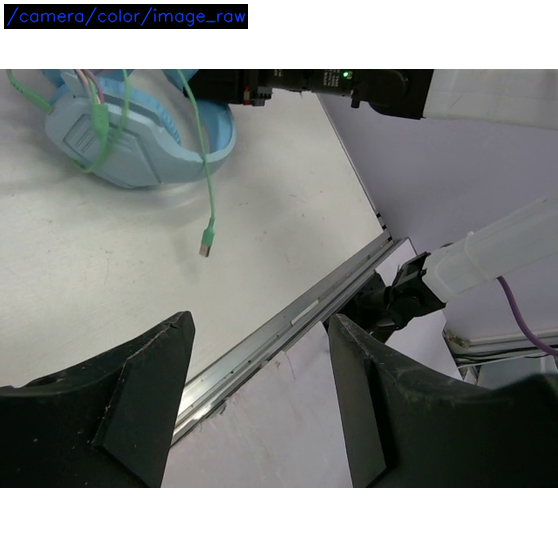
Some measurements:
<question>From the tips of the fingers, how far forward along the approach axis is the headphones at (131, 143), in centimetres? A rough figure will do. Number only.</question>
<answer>21</answer>
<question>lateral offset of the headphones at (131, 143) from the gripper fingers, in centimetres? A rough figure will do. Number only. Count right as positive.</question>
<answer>-12</answer>
